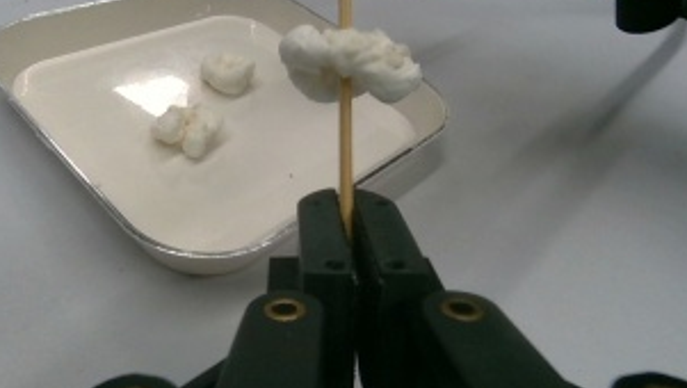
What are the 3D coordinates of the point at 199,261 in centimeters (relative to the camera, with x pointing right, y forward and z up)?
(-4.0, 13.5, -1.9)

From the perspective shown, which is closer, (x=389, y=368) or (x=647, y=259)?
(x=389, y=368)

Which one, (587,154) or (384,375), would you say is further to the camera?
(587,154)

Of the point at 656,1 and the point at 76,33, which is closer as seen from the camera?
the point at 76,33

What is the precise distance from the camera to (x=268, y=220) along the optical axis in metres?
0.170

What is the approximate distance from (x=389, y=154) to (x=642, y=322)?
0.109m

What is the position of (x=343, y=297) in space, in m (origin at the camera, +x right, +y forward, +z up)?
(0.000, 0.073, -0.015)

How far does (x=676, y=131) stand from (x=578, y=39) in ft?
0.326

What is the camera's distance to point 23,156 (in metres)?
0.165

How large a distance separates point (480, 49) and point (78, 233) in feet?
0.840

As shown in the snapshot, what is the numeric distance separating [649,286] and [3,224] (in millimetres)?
226

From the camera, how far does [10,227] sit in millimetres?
144

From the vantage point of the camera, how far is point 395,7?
33.1 cm

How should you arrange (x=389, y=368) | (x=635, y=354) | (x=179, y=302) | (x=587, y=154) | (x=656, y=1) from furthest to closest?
(x=587, y=154) → (x=656, y=1) → (x=635, y=354) → (x=179, y=302) → (x=389, y=368)

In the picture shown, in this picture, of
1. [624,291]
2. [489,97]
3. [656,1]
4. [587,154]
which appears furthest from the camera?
[489,97]

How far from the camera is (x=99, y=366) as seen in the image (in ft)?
0.401

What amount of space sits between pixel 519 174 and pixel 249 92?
0.125 meters

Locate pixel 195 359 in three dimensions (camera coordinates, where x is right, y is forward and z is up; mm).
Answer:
(-41, 131, -45)

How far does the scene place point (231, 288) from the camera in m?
0.149

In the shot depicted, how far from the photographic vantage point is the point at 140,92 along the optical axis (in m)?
0.203

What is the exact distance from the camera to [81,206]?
0.514 ft

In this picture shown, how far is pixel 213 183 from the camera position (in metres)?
0.176

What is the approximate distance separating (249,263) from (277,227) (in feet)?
0.080
